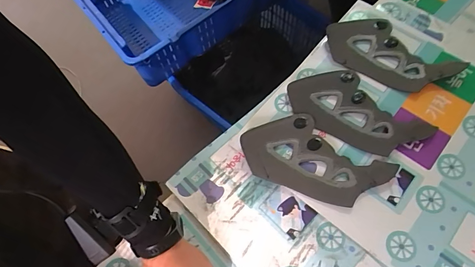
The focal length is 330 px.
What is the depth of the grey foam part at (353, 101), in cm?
54.0
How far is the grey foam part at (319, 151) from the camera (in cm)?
50.2
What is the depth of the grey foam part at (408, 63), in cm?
58.3
